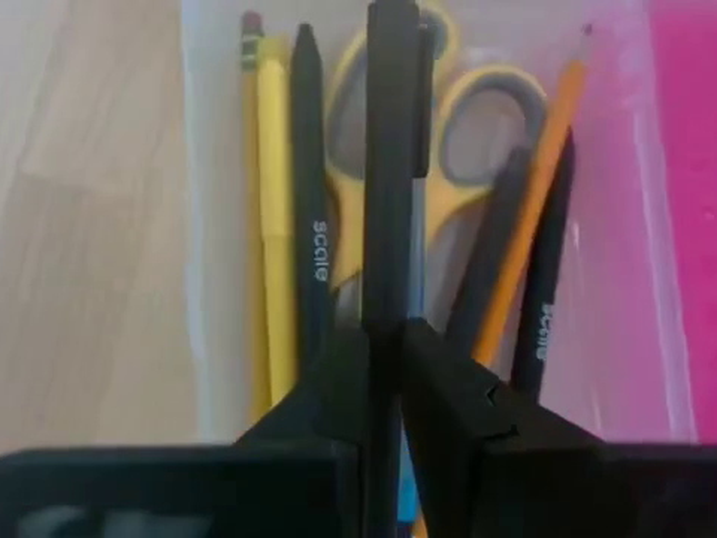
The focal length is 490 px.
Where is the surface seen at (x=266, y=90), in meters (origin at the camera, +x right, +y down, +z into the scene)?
(-0.029, -0.055, 0.149)

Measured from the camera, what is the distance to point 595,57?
0.159 m

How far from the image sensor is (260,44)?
0.494 feet

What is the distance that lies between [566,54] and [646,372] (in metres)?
0.104

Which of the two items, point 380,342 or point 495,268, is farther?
point 495,268

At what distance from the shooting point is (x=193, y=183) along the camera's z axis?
6.34 inches

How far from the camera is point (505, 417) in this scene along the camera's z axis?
0.218 ft

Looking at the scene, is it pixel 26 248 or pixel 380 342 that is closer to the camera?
pixel 380 342

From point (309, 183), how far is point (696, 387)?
6.05 inches

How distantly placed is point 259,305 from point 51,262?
7.0 centimetres

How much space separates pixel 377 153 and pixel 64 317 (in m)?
0.124

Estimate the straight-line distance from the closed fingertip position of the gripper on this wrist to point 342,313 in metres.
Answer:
0.046

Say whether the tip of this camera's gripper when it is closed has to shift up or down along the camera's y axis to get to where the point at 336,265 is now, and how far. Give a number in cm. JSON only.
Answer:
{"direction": "up", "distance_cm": 1.9}

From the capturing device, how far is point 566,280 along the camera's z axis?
0.549ft

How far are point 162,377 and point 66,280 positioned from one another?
0.045 m

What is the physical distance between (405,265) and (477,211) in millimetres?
83

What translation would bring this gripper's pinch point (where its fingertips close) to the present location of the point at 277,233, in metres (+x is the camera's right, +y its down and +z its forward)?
(-0.029, -0.029, 0.038)

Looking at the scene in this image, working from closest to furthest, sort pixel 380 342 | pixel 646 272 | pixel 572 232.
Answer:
pixel 380 342 < pixel 646 272 < pixel 572 232

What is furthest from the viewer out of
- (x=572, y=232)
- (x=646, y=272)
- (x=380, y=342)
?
(x=572, y=232)

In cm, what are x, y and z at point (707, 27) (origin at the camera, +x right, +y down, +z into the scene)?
(13.0, -9.0, 18.8)

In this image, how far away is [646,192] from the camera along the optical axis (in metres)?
0.147

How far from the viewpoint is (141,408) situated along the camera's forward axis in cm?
15.4

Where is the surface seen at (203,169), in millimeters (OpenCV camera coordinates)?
(-52, -34, 162)

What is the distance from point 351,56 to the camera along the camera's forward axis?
15.9 cm

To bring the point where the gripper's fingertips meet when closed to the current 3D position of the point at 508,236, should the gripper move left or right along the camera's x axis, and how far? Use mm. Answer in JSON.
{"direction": "right", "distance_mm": 43}

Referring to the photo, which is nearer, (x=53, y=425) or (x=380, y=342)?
(x=380, y=342)

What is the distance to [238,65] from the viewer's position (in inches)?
6.15
